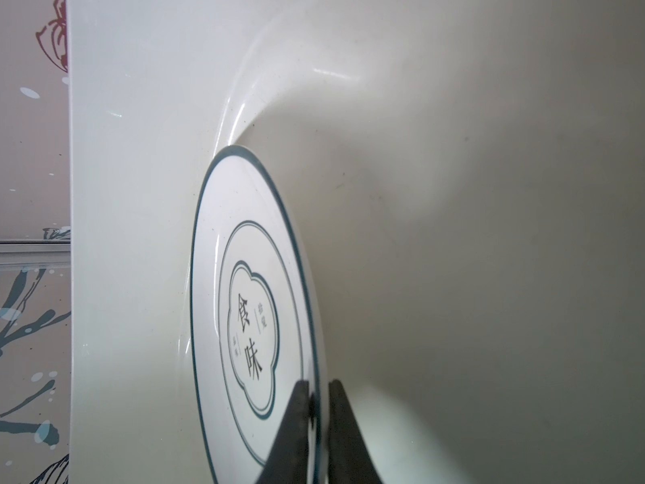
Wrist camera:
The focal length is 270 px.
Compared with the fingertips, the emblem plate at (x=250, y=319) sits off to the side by 35 millimetres left.
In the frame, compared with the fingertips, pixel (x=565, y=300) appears higher.
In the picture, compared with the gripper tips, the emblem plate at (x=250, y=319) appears higher.
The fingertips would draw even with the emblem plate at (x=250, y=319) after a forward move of 54 millimetres.
